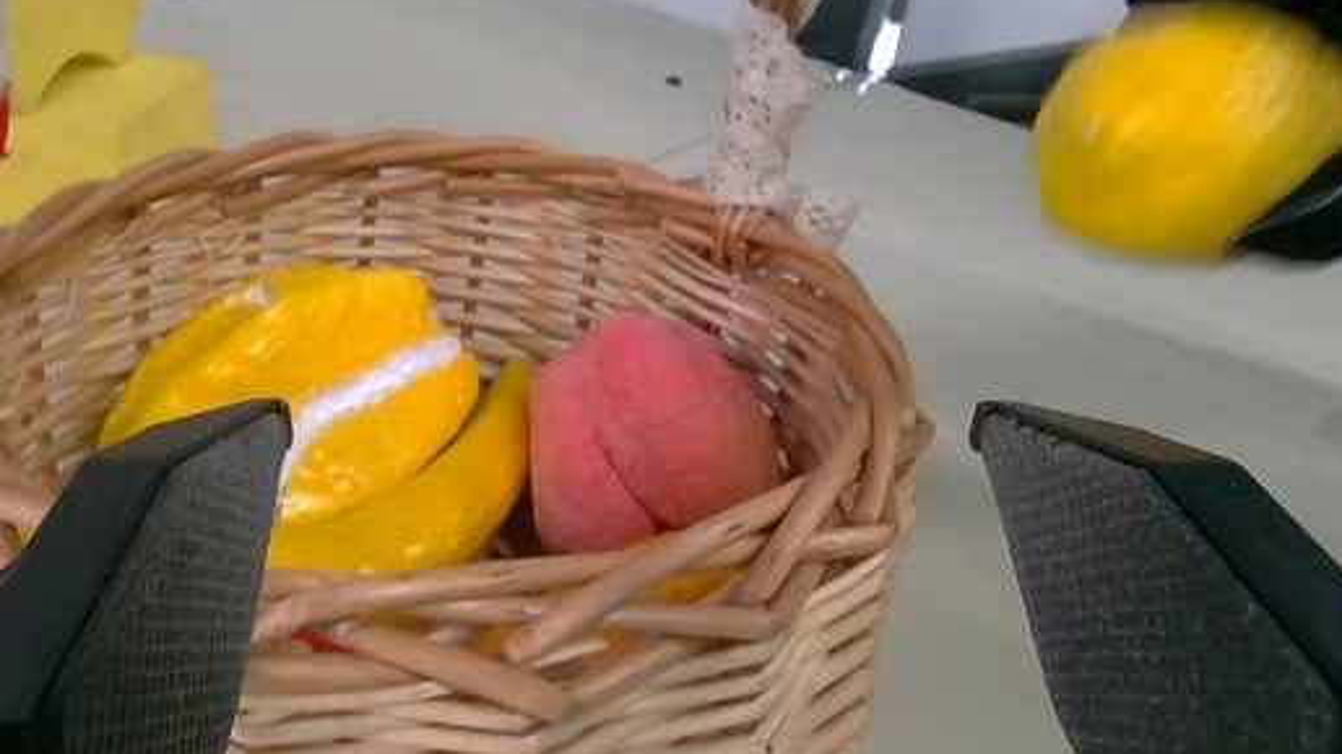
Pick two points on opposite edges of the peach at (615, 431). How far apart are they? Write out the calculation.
True span ~ 5.5 cm
Edges: (531, 458), (752, 389)
Span in pixels = sqrt((752 - 531)**2 + (458 - 389)**2) = 232 px
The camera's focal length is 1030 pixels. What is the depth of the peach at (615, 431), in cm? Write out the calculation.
Distance = focal length * true span / span in pixels = 1030 * 5.5 / 232 = 24.4 cm
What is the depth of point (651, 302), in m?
0.278
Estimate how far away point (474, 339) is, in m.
0.308
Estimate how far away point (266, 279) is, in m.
0.276
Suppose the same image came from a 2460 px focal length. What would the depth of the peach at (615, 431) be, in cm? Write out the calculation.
Distance = focal length * true span / span in pixels = 2460 * 5.5 / 232 = 58.3 cm
